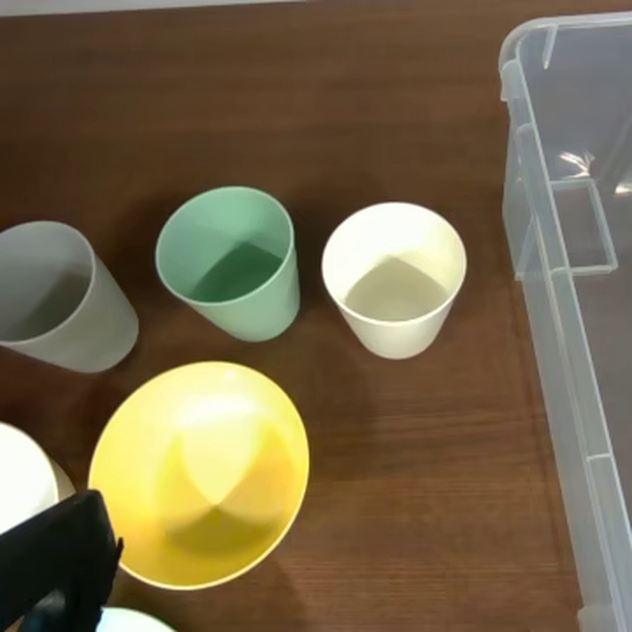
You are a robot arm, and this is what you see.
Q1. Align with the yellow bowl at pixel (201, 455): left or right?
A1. Should be left.

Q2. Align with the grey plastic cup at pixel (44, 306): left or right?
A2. Should be left.

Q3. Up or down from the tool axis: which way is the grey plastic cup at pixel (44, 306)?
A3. You'd move down.

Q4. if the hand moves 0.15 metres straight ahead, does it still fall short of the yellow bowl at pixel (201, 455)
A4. Yep

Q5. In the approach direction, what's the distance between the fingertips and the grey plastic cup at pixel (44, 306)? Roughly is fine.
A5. 0.25 metres more.

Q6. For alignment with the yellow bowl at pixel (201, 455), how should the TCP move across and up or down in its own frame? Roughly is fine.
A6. Shift 0.12 metres left and 0.16 metres down.

